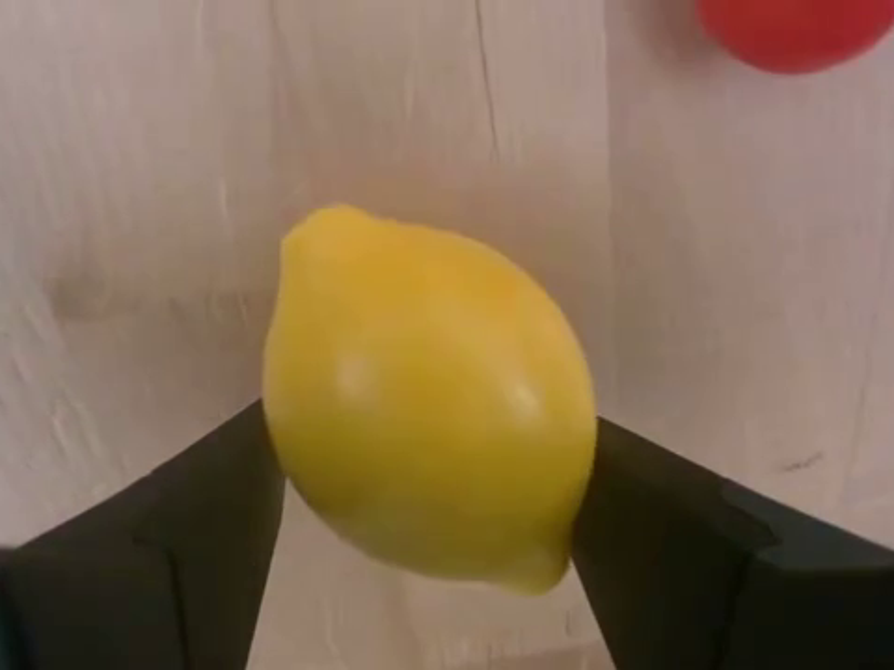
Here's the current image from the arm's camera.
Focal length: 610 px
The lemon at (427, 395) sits 3.0 inches from the camera.
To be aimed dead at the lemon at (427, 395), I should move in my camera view up.
